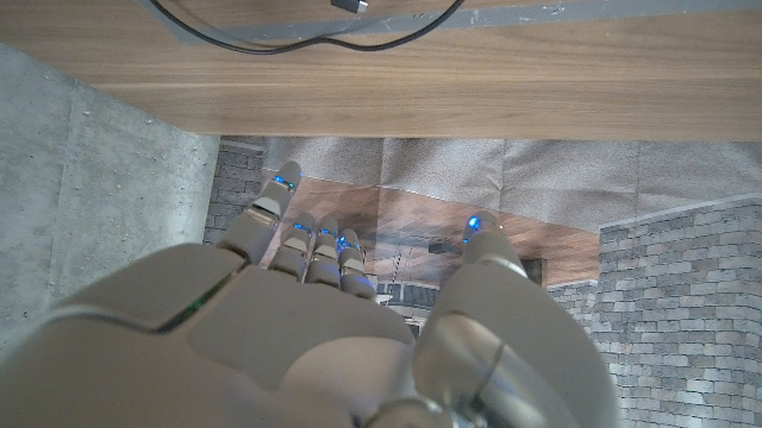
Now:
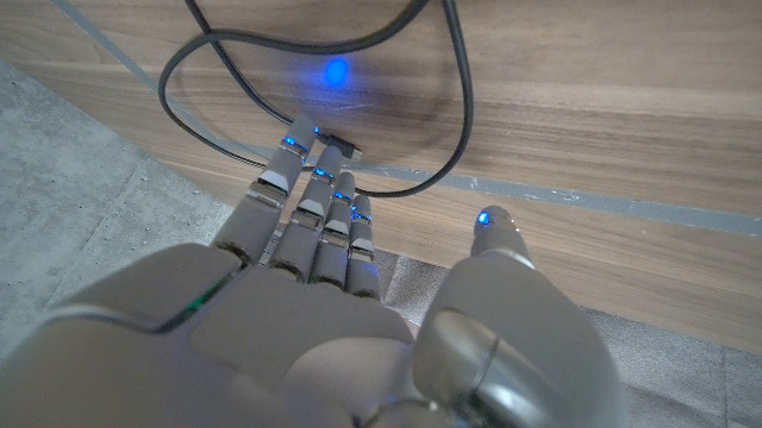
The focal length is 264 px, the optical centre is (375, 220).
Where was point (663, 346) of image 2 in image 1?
[600, 155]
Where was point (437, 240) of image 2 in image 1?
[426, 104]
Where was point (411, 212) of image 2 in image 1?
[406, 74]
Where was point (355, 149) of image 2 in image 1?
[361, 1]
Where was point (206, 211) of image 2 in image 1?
[167, 142]
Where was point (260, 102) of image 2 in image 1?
out of view
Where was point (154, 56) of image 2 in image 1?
out of view
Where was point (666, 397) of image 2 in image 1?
[600, 191]
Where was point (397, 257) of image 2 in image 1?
[382, 140]
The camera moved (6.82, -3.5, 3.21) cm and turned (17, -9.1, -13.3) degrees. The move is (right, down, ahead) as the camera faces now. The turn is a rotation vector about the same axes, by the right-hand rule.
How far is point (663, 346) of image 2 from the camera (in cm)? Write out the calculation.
In image 1: (600, 155)
Lens distortion: small, but non-square pixels can throw off triangulation
Depth ≈ 35.5 cm
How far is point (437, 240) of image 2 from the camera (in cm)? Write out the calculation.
In image 1: (426, 104)
Lens distortion: small, but non-square pixels can throw off triangulation
Depth ≈ 33.2 cm
